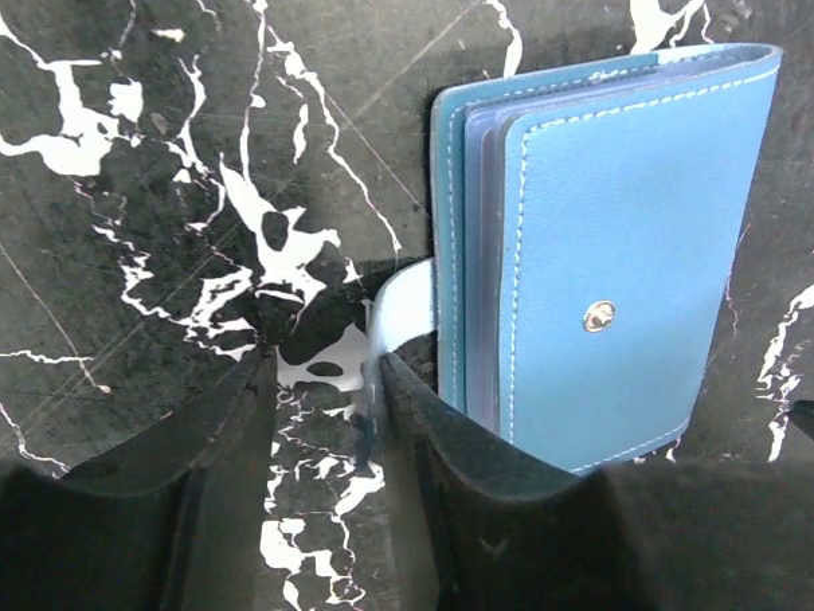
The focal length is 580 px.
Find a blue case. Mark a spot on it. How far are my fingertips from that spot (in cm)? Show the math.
Where the fingertips would meet: pixel (322, 363), depth ≈ 14.9 cm
Blue case: pixel (593, 155), depth ≈ 11.3 cm
Forward = object depth − fingertip depth = 11.3 − 14.9 = -3.6 cm
Right of the fingertips ≈ 5.3 cm
Down from the fingertips ≈ -4.5 cm
Total distance = √(forward² + right² + down²) = √((-3.6)² + 5.3² + (-4.5)²) = 7.8 cm
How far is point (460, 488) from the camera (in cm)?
6.5
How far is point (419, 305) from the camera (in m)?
0.151
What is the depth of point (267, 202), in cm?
13.1
